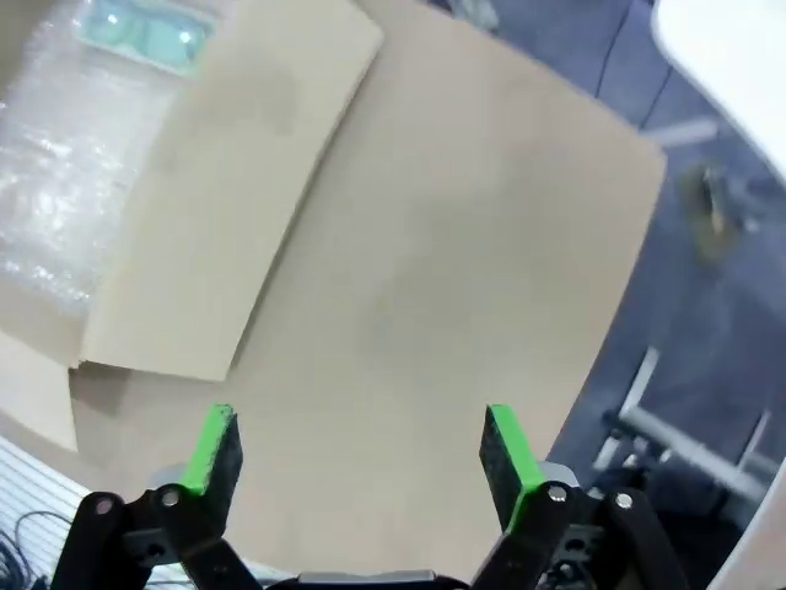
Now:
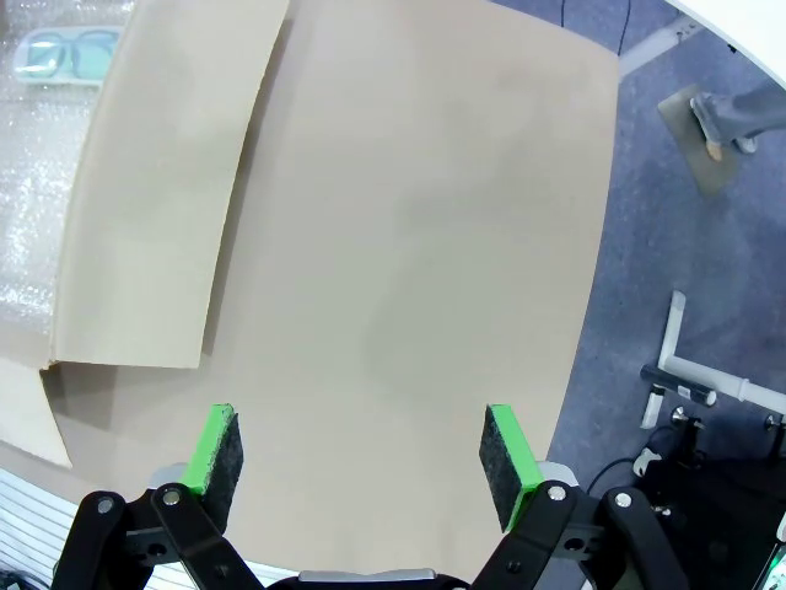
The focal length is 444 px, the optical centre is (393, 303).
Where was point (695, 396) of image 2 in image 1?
[651, 449]
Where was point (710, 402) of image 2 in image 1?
[664, 457]
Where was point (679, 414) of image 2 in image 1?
[630, 462]
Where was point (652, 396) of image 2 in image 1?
[609, 440]
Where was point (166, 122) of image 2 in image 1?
[246, 142]
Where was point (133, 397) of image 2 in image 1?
[153, 393]
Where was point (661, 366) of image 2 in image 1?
[622, 414]
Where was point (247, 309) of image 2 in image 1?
[286, 333]
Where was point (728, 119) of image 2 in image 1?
[739, 198]
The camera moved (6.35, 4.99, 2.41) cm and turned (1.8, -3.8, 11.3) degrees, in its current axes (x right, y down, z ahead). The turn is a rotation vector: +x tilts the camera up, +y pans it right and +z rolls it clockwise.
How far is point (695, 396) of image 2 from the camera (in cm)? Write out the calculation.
In image 1: (651, 449)
Lens distortion: too large to triangulate
Depth by eye ~ 109.3 cm
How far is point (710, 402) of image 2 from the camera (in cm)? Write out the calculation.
In image 1: (664, 457)
Lens distortion: too large to triangulate
Depth by eye ~ 103.8 cm
